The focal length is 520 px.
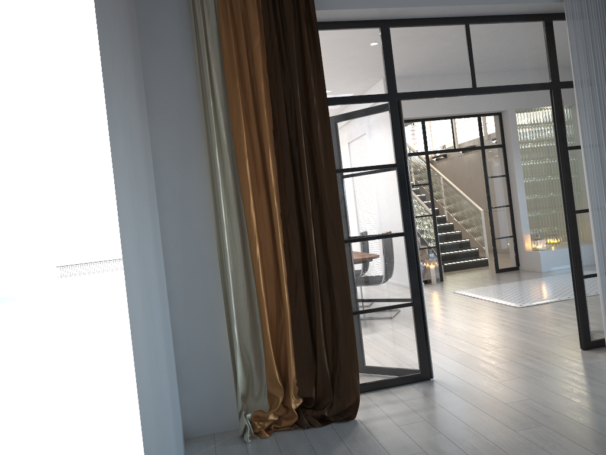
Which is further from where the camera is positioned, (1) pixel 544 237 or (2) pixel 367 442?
(1) pixel 544 237

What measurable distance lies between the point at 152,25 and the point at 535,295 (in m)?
5.43

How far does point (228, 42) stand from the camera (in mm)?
3399

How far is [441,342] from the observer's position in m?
4.89

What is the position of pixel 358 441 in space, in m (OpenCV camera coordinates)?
(0.32, 1.30, 3.01)

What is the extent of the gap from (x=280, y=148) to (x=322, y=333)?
122 cm

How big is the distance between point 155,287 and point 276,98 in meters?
1.53

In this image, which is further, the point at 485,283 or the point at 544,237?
the point at 544,237

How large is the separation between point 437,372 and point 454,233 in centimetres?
704

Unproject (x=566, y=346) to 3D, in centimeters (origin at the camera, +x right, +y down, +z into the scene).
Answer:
(218, 110, 434)

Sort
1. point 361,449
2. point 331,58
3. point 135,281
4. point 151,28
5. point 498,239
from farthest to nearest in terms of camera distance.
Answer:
point 498,239, point 331,58, point 151,28, point 361,449, point 135,281

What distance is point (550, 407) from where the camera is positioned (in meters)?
3.16

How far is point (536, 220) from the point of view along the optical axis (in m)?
8.94

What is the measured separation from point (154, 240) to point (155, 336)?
2.11 feet

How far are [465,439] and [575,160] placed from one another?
250 centimetres

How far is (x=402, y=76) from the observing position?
3.94m

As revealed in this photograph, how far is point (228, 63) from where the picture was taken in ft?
11.1

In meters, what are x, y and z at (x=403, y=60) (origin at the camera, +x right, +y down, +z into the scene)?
(0.76, -1.15, 3.95)

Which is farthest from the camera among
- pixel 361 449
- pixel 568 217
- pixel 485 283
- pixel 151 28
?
pixel 485 283

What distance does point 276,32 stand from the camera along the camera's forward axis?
3.47m

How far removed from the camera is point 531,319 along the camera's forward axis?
17.7ft

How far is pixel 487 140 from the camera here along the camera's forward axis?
29.2 feet

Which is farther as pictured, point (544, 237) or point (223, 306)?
point (544, 237)
